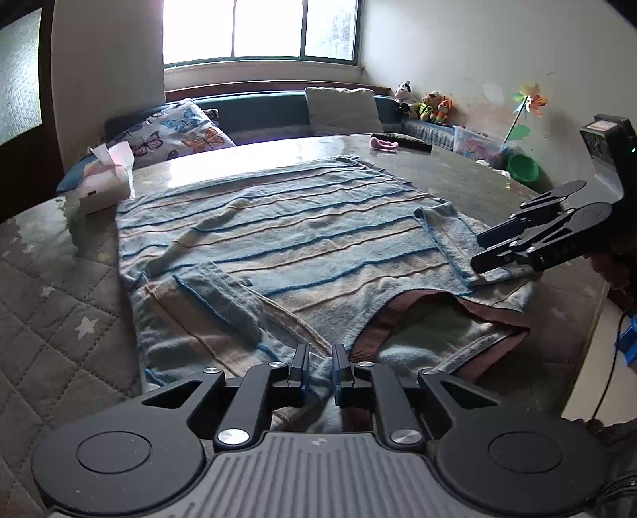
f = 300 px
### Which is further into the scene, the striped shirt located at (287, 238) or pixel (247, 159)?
I think pixel (247, 159).

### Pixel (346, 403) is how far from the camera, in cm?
Roughly 10.1 cm.

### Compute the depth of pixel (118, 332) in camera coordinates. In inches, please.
Its depth is about 7.3 in.

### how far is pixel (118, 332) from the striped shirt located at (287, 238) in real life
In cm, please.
Roughly 18.5 cm in a straight line.

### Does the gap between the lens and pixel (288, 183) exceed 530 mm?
No.

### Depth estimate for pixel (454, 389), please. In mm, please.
Looks like 83 mm.

